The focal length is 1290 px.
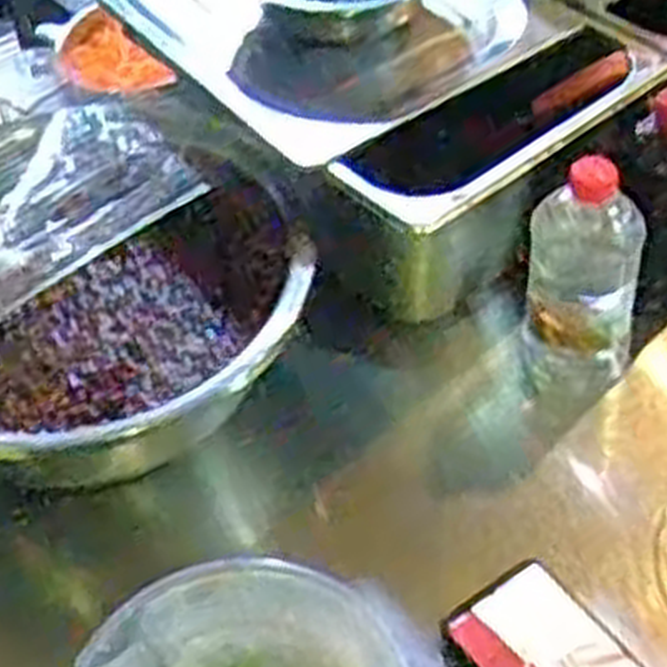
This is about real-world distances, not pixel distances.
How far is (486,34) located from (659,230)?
0.627 ft

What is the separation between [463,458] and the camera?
89.6 cm

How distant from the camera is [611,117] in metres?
0.865

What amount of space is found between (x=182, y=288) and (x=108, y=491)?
0.150m

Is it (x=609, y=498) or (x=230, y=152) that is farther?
(x=230, y=152)

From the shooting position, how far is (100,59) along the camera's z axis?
1.182m

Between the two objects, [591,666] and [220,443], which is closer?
[591,666]

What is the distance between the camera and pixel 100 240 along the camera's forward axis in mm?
865

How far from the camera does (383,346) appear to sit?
0.922 m

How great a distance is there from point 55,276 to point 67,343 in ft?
0.158

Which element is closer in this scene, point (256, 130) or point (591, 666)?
point (591, 666)

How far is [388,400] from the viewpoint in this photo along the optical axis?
942mm

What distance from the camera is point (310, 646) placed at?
665 mm

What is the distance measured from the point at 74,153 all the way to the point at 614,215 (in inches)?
14.74

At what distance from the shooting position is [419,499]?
855mm

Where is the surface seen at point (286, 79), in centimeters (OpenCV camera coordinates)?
(-3.5, -19.4, 97.0)

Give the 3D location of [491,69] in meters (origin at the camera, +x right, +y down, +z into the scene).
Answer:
(0.108, -0.181, 0.873)

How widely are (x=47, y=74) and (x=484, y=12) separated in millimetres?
409

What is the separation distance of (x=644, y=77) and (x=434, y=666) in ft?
1.423

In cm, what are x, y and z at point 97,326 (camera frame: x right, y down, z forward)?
(-15.6, -0.5, 85.4)

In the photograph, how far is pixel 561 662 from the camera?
28.42 inches

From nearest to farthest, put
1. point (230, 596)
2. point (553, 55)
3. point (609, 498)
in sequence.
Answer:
point (230, 596) → point (609, 498) → point (553, 55)

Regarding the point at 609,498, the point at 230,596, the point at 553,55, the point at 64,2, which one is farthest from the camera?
the point at 64,2
